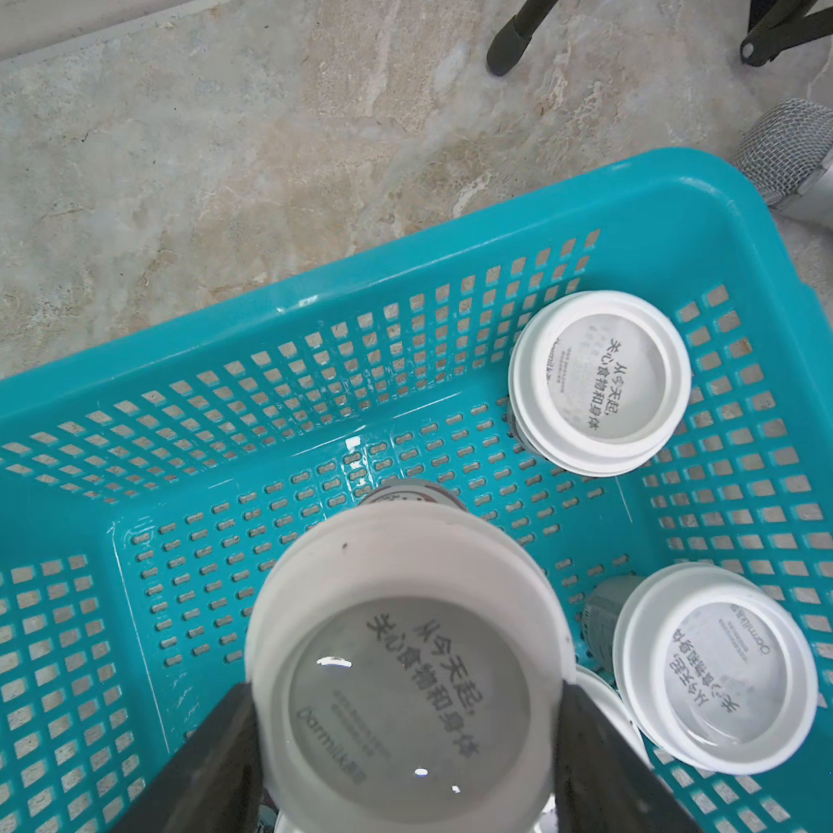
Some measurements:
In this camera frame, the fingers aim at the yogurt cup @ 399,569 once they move up.
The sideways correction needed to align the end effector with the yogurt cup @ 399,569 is 0.3 cm left.
